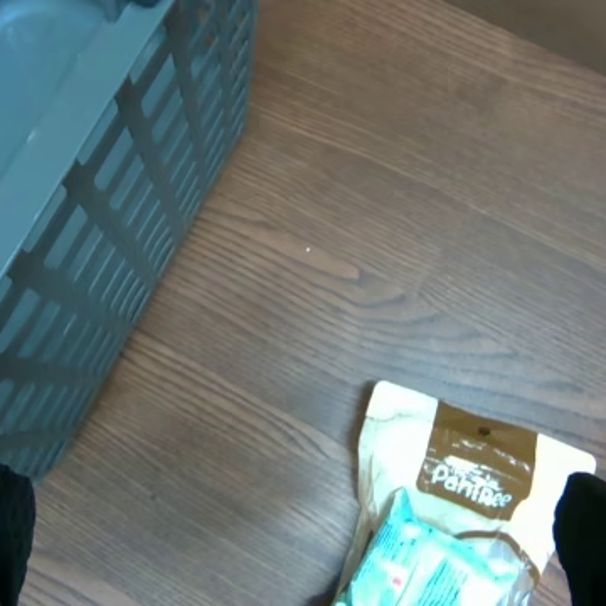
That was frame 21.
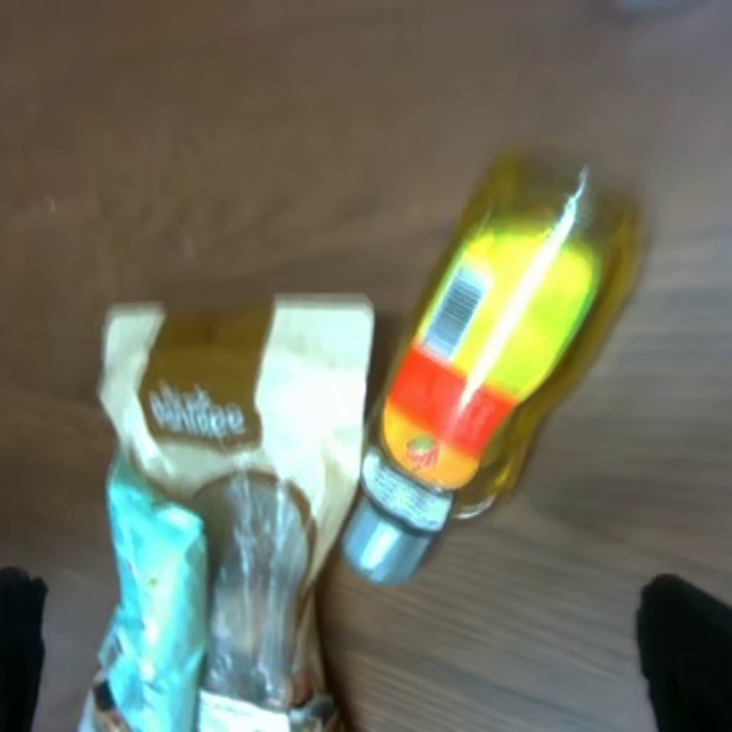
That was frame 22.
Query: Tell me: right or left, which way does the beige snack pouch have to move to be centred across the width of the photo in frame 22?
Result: right
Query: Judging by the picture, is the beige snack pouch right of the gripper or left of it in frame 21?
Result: right
